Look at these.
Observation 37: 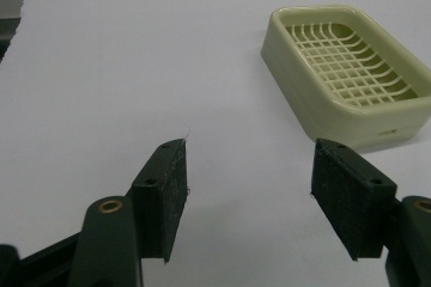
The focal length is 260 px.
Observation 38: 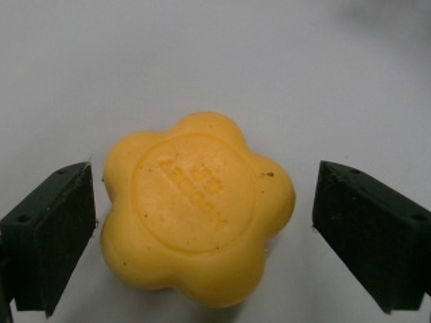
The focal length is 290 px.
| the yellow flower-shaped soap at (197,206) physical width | 58 mm |
